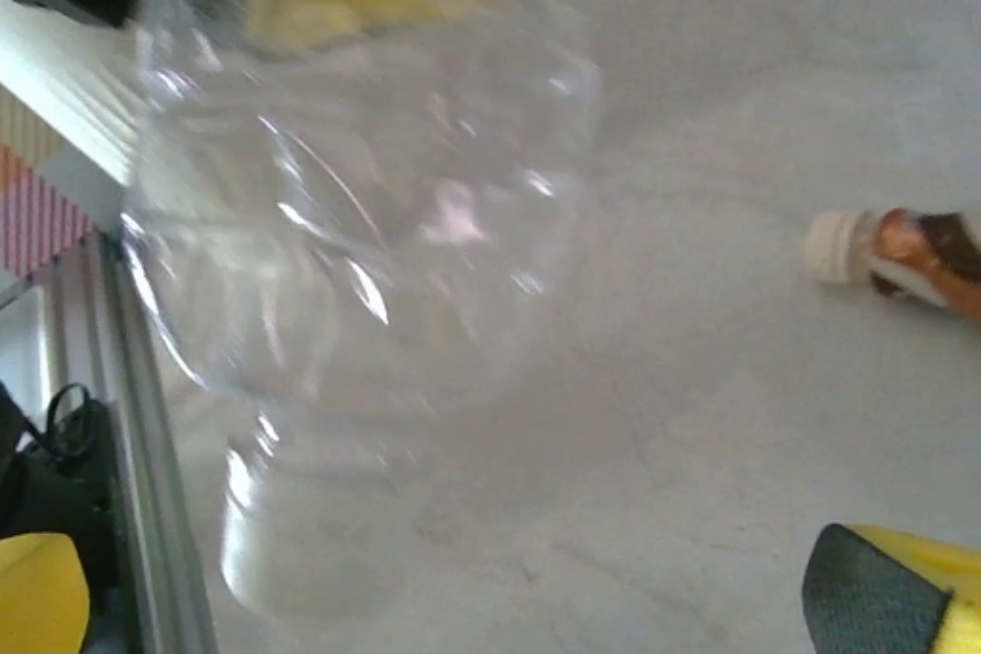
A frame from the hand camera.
<question>Which direction, left or right, aligns the end effector with the bottle at 974,264?</question>
<answer>Right</answer>
<question>How much does the wrist need to advance for the fingertips to be even with the bottle at 974,264, in m? A rough figure will do.</question>
<answer>0.18m</answer>
